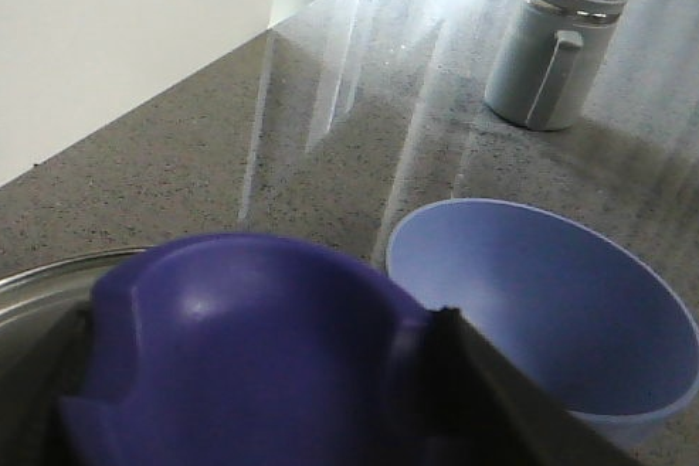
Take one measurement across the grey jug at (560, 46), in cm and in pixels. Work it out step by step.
Actual span ≈ 8.1 cm
Endpoints: (509, 26), (600, 62)
Span in the image = sqrt((600 - 509)^2 + (62 - 26)^2) = 98 px
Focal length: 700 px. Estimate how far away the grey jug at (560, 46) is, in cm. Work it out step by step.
Distance from the camera = focal length * actual span / span in the image = 700 * 8.1 / 98 = 57.9 cm
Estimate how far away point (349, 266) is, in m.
0.125
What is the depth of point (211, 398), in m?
0.107
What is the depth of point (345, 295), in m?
0.122
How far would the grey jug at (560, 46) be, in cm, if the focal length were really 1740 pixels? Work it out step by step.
Distance from the camera = focal length * actual span / span in the image = 1740 * 8.1 / 98 = 143.8 cm
